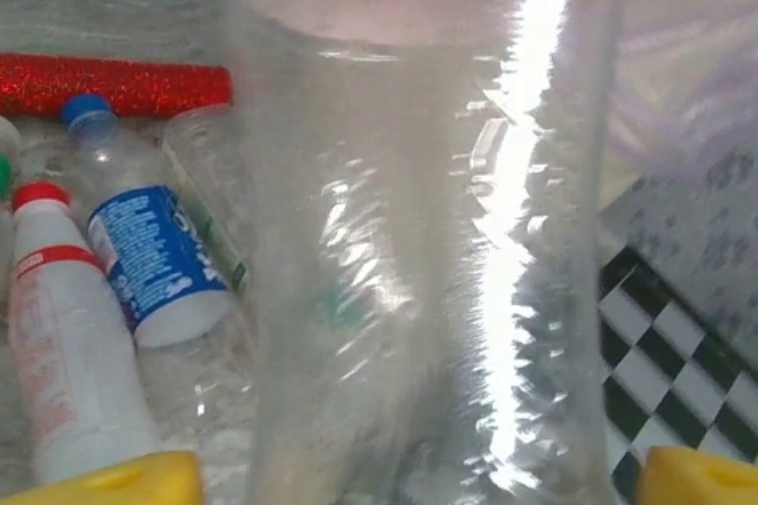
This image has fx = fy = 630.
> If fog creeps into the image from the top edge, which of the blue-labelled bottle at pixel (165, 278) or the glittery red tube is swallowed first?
the glittery red tube
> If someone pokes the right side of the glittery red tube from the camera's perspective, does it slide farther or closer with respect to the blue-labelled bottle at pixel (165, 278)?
farther
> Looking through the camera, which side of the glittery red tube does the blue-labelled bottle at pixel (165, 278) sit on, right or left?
right
